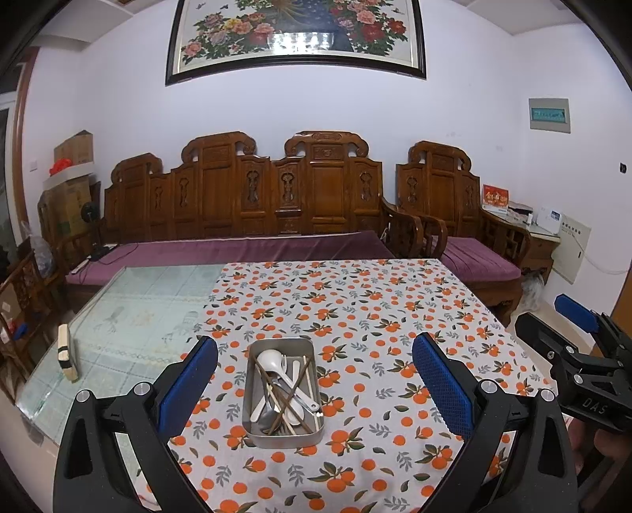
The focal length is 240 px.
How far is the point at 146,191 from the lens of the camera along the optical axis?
1.366 m

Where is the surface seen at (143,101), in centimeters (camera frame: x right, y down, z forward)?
(-126.9, -123.9, 112.5)

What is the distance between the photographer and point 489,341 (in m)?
0.490

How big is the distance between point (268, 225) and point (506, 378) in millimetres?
1406

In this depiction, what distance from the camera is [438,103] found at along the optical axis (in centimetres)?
125.3

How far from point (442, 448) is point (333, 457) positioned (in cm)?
18.1

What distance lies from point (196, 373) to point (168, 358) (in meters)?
0.494

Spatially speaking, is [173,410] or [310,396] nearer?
[173,410]

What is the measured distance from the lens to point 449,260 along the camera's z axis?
3.558 ft

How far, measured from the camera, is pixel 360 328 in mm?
565

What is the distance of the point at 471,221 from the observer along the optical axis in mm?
1493

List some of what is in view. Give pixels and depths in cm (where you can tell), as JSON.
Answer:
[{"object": "carved wooden bench", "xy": [252, 197], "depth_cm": 143.1}, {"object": "metal tray", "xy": [283, 433]}, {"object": "table", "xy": [130, 315], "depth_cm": 57.2}, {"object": "small block", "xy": [66, 352]}, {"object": "white spoon", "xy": [269, 362], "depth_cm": 42.7}, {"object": "orange-print cloth", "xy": [355, 308], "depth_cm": 63.8}]

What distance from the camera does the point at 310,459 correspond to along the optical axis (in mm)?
285

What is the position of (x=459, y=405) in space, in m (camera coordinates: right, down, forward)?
(0.050, 0.048, 0.064)

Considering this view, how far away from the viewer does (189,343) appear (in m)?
0.499

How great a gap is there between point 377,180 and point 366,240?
1.343 feet

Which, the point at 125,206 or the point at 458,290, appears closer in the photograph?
the point at 458,290

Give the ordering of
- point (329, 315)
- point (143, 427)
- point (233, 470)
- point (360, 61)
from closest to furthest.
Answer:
1. point (143, 427)
2. point (233, 470)
3. point (329, 315)
4. point (360, 61)
